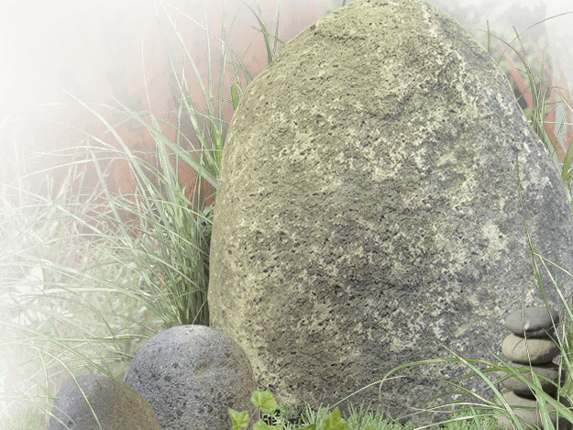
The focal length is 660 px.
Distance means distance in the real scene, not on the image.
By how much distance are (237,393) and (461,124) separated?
142 centimetres

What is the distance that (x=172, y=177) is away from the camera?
3547 mm

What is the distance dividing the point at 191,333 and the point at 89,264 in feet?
5.13

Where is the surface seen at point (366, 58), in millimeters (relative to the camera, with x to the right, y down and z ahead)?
(343, -672, 2852)

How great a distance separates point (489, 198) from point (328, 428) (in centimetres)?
138

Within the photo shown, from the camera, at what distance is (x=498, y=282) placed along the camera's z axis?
8.84ft

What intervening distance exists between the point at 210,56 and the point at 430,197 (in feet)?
5.39

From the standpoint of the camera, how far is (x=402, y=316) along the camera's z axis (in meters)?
2.69

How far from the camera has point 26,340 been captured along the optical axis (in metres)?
2.55

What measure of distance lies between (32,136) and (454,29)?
2.37 meters

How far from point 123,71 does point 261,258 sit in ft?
5.51

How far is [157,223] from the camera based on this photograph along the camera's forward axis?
132 inches

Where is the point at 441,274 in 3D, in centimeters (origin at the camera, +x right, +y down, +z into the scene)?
(64, 24, 268)

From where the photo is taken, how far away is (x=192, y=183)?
12.1 ft

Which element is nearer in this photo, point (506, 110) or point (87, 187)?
point (506, 110)

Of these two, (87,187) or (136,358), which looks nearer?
(136,358)

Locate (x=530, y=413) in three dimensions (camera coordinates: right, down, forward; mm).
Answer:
(870, 707, 2297)

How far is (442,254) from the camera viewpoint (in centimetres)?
268

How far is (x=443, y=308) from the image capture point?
8.80 feet

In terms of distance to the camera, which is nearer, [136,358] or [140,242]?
[136,358]

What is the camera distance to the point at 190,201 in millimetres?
3552
